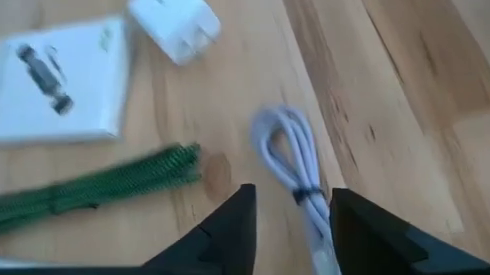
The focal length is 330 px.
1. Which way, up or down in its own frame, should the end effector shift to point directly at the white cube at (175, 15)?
Up
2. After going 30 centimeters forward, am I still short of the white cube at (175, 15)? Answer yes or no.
No
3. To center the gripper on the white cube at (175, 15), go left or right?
Left
